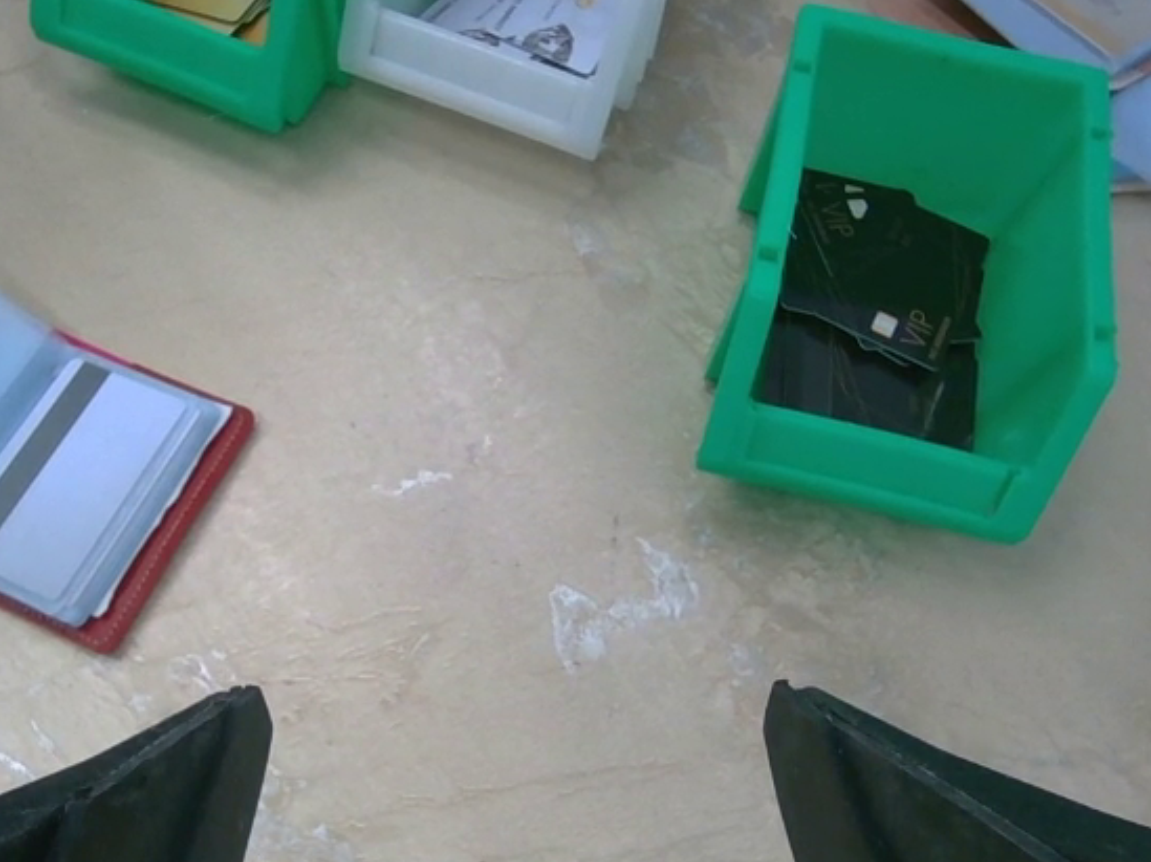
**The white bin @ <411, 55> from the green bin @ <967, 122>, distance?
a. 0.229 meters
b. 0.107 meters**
a. 0.229 meters

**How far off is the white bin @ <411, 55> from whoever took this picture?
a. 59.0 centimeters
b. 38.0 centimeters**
b. 38.0 centimeters

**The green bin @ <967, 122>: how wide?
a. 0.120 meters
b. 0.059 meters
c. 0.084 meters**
a. 0.120 meters

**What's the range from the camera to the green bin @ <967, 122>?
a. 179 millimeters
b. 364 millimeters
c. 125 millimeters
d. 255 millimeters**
b. 364 millimeters

